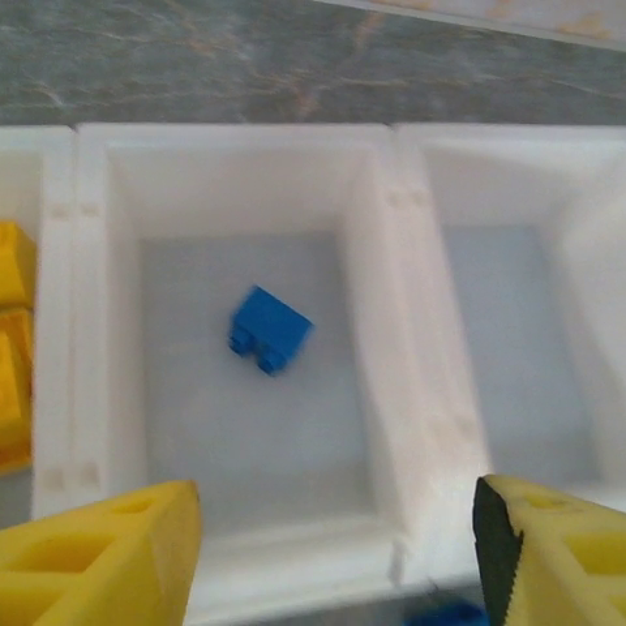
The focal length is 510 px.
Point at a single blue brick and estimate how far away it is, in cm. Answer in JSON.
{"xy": [270, 330], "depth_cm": 21.9}
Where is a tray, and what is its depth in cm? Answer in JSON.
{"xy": [231, 137], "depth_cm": 19.6}
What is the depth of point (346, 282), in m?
0.26
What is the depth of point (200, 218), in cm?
24.1
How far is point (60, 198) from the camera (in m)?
0.18
